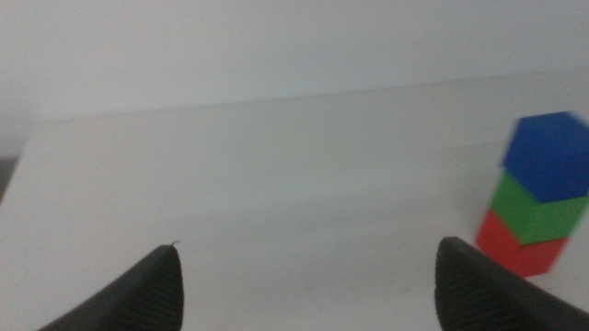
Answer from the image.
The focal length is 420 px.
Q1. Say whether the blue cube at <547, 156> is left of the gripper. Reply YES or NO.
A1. NO

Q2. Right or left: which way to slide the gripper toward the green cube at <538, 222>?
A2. right

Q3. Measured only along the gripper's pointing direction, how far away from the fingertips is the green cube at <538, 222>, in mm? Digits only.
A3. 208

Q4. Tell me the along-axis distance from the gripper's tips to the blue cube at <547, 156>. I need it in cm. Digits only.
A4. 19.3

